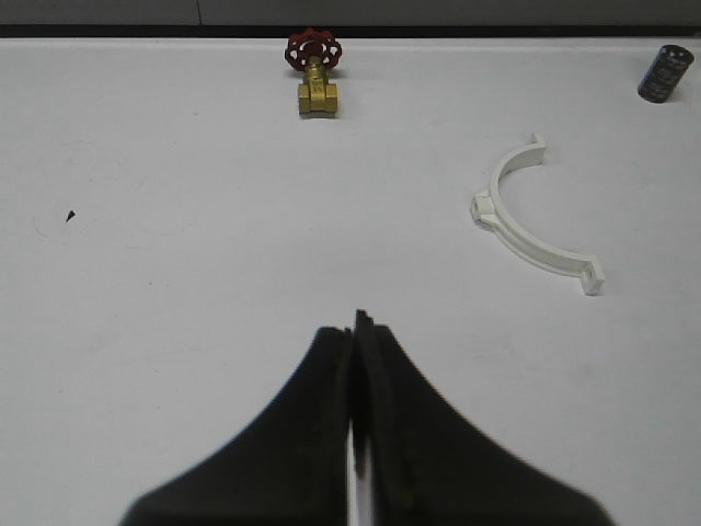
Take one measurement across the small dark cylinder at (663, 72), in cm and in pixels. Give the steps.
Physical span ≈ 2.8 cm
Edge pixels: (652, 65), (677, 82)
Apparent span = √((677 - 652)² + (82 - 65)²) = 30 px
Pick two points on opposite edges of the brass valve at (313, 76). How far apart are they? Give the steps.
Physical span ≈ 7.2 cm
Edge pixels: (313, 30), (313, 111)
Apparent span = 111 - 30 = 81 px
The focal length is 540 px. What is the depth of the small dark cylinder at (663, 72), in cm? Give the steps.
Depth = focal length × physical span / apparent span = 540 × 2.8 / 30 = 50.4 cm
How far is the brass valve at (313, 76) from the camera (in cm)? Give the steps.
Depth = focal length × physical span / apparent span = 540 × 7.2 / 81 = 48.0 cm
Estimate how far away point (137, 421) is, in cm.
31.0
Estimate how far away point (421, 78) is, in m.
0.53
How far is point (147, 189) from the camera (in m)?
0.42
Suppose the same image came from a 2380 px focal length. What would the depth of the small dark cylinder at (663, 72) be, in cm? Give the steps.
Depth = focal length × physical span / apparent span = 2380 × 2.8 / 30 = 222.1 cm
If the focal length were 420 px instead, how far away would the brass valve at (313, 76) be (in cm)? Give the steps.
Depth = focal length × physical span / apparent span = 420 × 7.2 / 81 = 37.3 cm
